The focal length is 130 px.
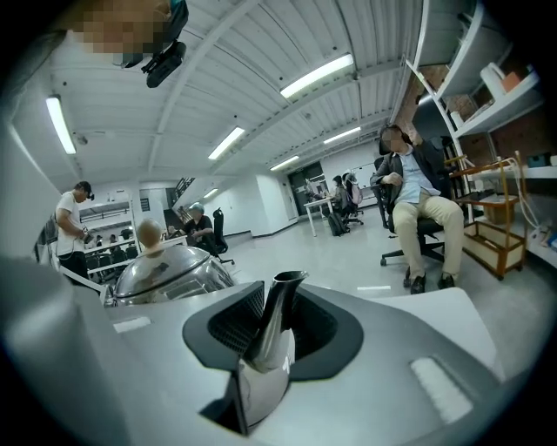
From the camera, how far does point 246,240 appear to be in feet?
16.293

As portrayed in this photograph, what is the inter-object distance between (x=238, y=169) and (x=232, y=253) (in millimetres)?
3225

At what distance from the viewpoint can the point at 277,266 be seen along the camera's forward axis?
5.927 ft

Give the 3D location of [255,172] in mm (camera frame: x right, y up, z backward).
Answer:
(-738, 1716, -4655)

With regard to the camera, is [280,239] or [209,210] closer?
[280,239]

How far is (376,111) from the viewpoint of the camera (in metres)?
2.621

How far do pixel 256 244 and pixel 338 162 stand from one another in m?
4.097

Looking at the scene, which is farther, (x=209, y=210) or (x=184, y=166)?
(x=209, y=210)

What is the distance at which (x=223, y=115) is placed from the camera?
208.2 centimetres

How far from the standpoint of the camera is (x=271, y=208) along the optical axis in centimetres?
487.5

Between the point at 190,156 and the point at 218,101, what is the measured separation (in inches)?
74.73

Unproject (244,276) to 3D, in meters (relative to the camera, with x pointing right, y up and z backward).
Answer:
(-0.413, -0.780, -1.678)

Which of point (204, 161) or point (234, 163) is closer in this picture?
point (204, 161)

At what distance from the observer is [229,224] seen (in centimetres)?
575.4

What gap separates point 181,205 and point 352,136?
7.732 meters

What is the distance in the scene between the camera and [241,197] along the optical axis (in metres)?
5.147

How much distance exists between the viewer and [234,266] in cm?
226.3
